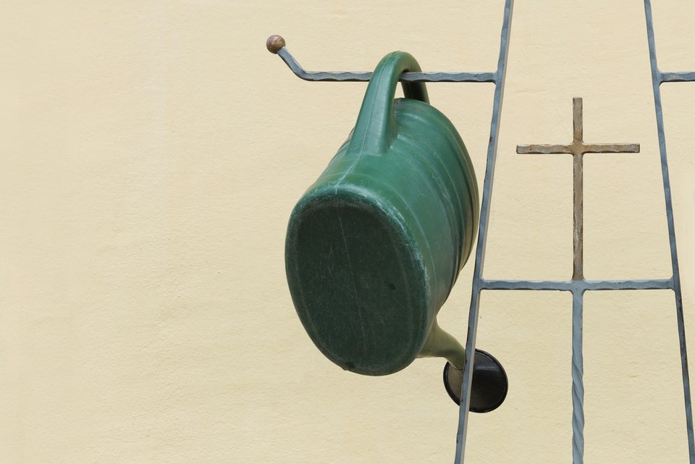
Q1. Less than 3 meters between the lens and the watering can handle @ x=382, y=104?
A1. yes

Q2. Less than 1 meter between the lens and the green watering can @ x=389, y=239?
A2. no

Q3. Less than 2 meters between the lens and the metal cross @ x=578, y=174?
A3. no

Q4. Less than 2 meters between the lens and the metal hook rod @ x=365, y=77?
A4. no

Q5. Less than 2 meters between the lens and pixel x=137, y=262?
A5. no

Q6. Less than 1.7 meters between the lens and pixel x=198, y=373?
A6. no

